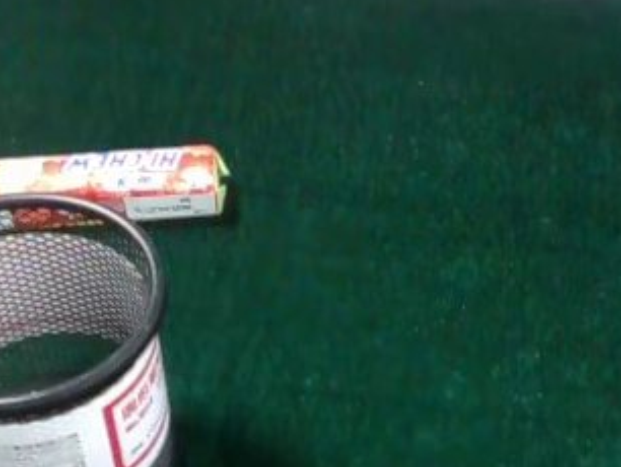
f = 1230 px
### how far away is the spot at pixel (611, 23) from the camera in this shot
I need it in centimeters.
about 64.3 centimeters

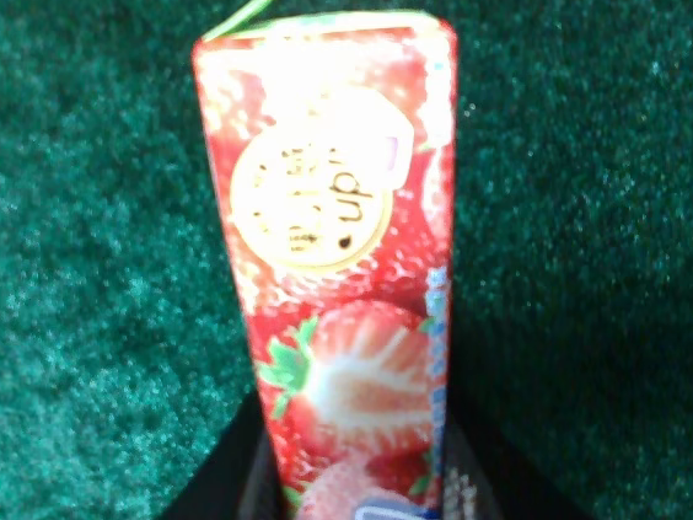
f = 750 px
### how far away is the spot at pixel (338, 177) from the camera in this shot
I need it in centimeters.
about 7.8 centimeters

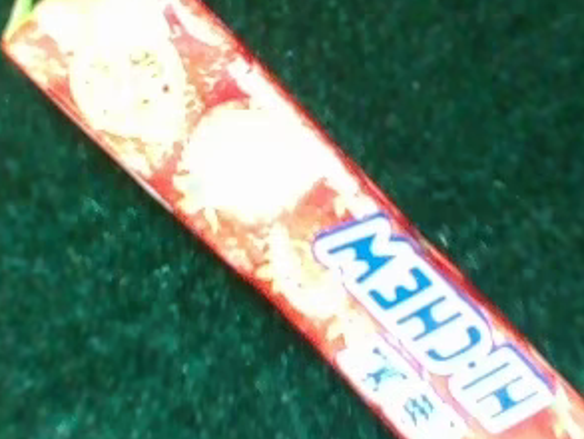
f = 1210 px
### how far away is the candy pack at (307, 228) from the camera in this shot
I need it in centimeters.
about 21.0 centimeters

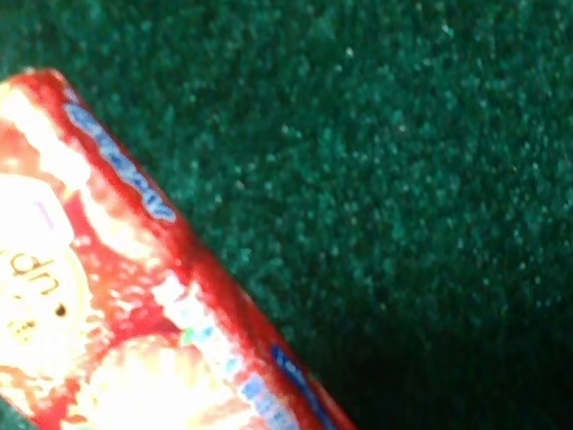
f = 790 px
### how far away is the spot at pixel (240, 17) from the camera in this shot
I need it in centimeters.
about 10.2 centimeters

